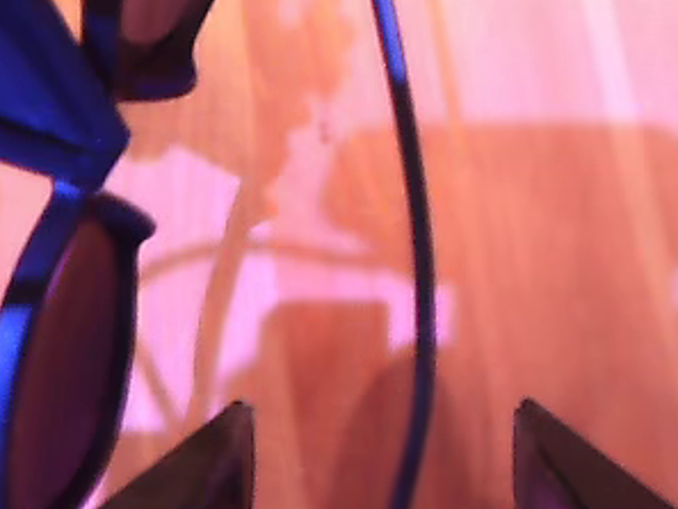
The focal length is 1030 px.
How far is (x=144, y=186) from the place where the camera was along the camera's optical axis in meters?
0.269

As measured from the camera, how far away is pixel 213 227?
26.3 centimetres

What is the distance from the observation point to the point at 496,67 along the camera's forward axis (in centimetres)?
25.7

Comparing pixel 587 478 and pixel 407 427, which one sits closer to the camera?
pixel 587 478

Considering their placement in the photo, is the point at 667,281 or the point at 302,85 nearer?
the point at 667,281

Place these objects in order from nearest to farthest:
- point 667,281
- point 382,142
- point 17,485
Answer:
point 17,485
point 667,281
point 382,142

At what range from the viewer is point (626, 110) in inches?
9.78

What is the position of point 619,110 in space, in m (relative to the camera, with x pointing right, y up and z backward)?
(0.068, 0.035, -0.249)

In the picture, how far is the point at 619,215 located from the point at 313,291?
0.250 ft

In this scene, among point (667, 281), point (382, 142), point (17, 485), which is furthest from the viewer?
point (382, 142)

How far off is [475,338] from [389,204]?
1.56 inches

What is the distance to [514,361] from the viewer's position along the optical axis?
242 mm

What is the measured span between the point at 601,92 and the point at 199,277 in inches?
4.33

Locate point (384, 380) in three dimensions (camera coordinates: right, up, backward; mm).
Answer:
(11, -30, -247)

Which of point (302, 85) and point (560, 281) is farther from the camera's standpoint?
point (302, 85)

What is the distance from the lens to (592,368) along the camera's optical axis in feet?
0.782

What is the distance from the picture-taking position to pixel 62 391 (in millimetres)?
161

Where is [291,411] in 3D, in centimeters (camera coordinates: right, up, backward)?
(-1.1, -3.8, -25.0)

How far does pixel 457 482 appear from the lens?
240mm

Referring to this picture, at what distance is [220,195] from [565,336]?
0.093 metres

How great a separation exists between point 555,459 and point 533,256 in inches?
5.43

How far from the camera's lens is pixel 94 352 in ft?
0.552

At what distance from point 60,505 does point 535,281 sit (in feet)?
0.408
